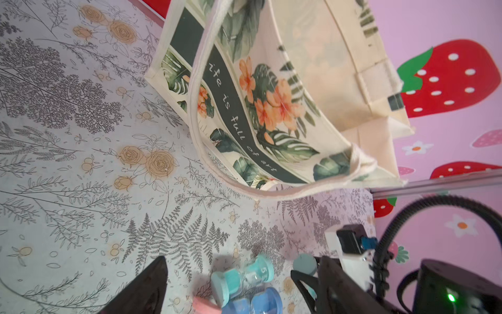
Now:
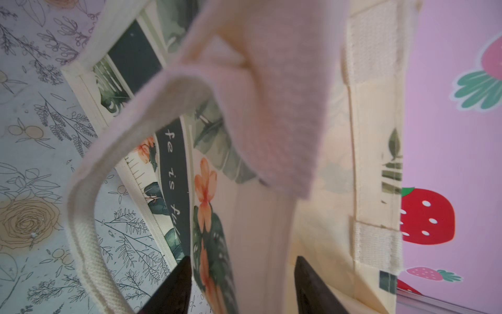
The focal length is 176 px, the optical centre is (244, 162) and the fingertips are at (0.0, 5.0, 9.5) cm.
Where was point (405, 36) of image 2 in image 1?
out of view
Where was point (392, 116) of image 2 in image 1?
out of view
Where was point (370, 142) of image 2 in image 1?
[343, 6]
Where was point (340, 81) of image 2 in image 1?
out of view
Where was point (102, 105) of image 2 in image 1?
[170, 90]
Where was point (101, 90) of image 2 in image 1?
[167, 78]
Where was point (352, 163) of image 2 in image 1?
[339, 33]
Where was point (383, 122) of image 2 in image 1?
out of view
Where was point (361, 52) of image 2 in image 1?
out of view
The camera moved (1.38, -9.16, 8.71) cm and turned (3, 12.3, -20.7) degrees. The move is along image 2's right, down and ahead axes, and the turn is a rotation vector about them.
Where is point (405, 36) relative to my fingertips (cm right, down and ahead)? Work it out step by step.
In image 1: out of view, so can't triangulate
Depth ≈ 10.4 cm
Right of the camera ≈ 9.5 cm
Down from the camera ≈ -7.0 cm
Offset = (right, down, depth) - fingertips = (9.5, -7.0, 10.4) - (0.0, 5.0, 9.5) = (9.5, -12.0, 0.9) cm
If I closed now, would that point be between the fingertips? no
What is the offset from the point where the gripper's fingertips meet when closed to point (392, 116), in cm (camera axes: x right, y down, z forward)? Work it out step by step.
In image 1: out of view, so can't triangulate
Depth ≈ 12.7 cm
Right of the camera ≈ 10.7 cm
Down from the camera ≈ -3.1 cm
Offset = (right, down, depth) - fingertips = (10.7, -3.1, 12.7) - (0.0, 5.0, 9.5) = (10.7, -8.1, 3.2) cm
If I closed now, would that point be between the fingertips? no
